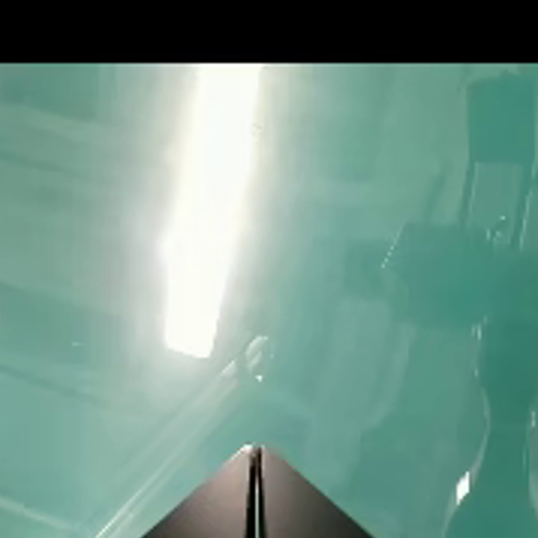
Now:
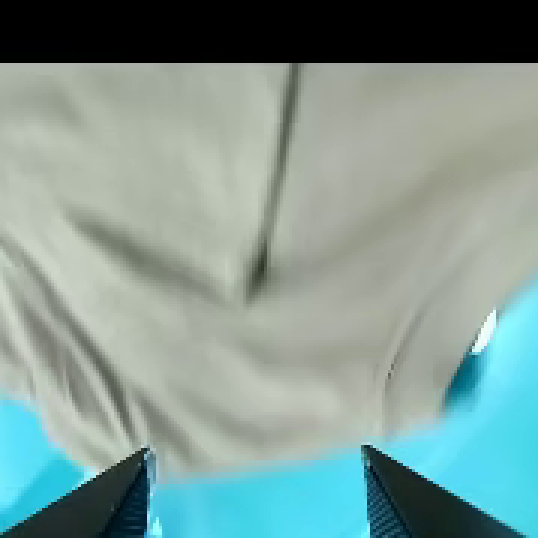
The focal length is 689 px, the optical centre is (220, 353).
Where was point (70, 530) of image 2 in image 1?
on the gripper
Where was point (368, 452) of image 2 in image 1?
on the gripper
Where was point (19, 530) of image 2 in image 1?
on the gripper
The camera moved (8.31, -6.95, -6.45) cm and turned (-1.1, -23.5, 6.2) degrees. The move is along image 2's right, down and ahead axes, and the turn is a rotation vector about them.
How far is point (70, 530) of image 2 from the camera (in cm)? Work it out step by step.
Match in image 1: it moves with the camera, so can't triangulate
Depth by eye ≈ 14.1 cm
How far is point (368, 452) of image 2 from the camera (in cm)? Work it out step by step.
Match in image 1: it moves with the camera, so can't triangulate
Depth by eye ≈ 19.1 cm
